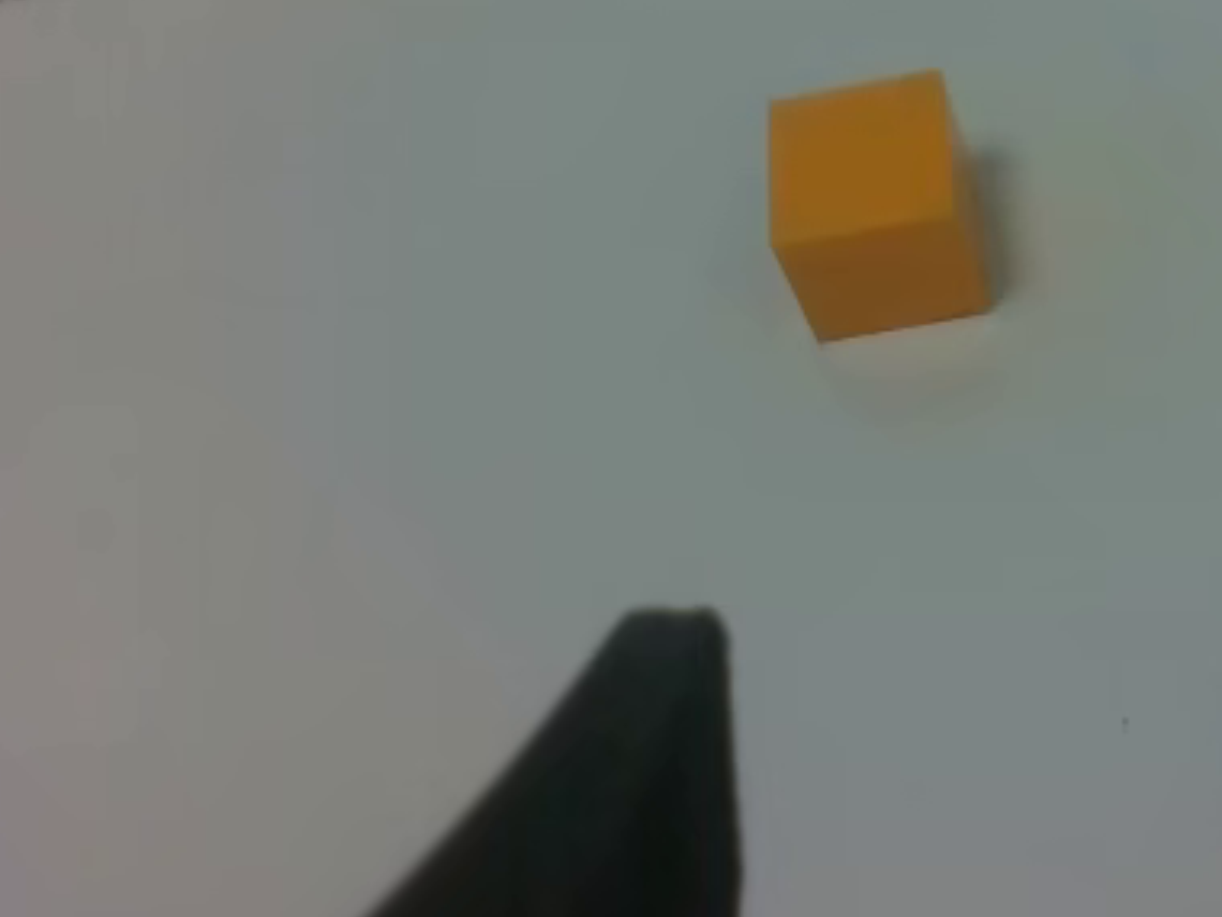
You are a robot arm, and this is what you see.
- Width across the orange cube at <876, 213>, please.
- 4.4 cm
